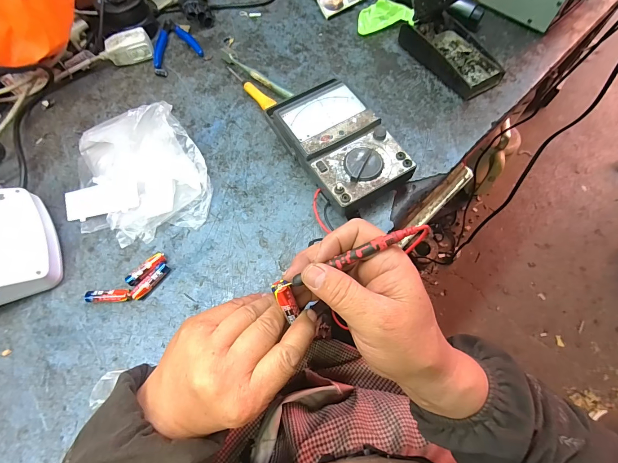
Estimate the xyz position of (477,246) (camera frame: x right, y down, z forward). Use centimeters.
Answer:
(66.0, 5.9, 122.3)

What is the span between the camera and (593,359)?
1046 mm

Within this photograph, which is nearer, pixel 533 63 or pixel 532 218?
pixel 533 63

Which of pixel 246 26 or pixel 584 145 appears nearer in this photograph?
pixel 246 26

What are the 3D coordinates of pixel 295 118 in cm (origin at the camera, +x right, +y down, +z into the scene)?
(-1.7, -14.8, 40.8)

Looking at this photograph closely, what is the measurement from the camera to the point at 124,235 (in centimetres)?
39.1

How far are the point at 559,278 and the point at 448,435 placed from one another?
1.234 metres

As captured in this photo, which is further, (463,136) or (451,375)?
(463,136)

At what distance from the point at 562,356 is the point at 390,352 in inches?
47.58

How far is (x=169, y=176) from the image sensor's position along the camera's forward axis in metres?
0.400

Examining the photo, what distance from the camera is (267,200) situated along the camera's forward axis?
406mm

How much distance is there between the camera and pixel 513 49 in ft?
1.649

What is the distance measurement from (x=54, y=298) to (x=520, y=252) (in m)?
1.404

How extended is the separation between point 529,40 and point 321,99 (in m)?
0.383

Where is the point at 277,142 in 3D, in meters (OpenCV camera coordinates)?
(-0.044, -0.126, 0.442)

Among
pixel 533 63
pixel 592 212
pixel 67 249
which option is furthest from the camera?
pixel 592 212

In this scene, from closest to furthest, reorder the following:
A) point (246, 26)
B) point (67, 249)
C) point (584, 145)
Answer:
point (67, 249) → point (246, 26) → point (584, 145)

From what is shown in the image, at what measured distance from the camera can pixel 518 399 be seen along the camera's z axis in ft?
0.784

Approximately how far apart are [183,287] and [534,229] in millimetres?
1380

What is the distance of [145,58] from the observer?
0.523 m

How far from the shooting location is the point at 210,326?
0.234 metres

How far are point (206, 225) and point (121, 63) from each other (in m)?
0.352

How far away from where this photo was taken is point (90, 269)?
14.93 inches
